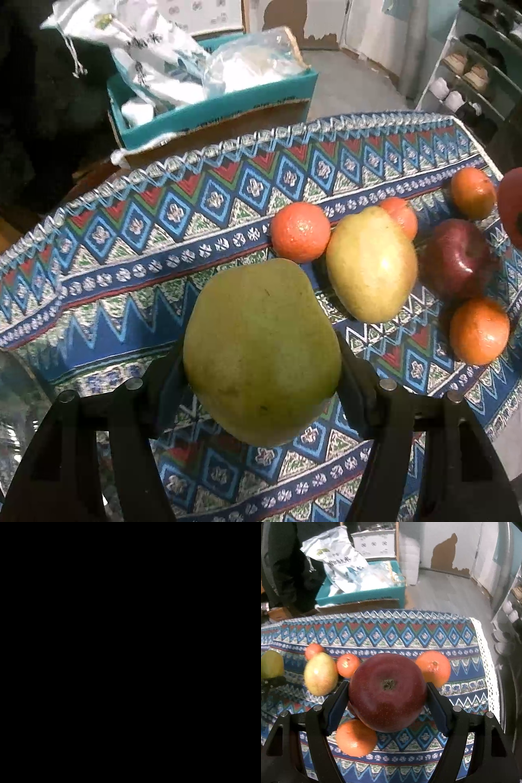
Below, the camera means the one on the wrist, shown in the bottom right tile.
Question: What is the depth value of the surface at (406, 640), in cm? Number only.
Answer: 26.5

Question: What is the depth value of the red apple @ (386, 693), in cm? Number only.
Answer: 7.8

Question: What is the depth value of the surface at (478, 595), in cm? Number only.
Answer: 98.1

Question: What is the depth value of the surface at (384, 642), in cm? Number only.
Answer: 26.5

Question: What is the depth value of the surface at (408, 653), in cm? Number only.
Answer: 25.4

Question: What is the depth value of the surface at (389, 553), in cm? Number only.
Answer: 49.0

